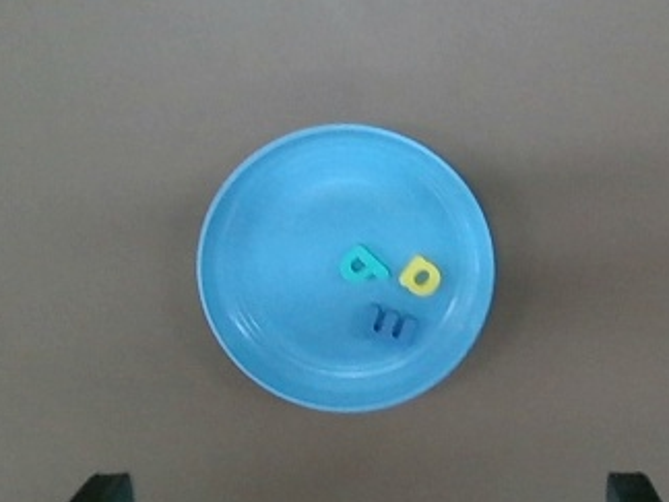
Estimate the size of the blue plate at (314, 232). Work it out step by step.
Real size ≈ 19.7 cm
Opposite edges: (197, 268), (492, 268)
Size in pixels = 492 - 197 = 295 px
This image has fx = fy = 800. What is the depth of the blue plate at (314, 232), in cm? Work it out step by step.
Depth = focal length * real size / size in pixels = 800 * 19.7 / 295 = 53.4 cm
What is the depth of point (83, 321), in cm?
55.8
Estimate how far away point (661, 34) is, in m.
0.541
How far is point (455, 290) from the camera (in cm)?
55.4
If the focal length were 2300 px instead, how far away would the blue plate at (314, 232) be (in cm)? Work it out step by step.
Depth = focal length * real size / size in pixels = 2300 * 19.7 / 295 = 153.6 cm
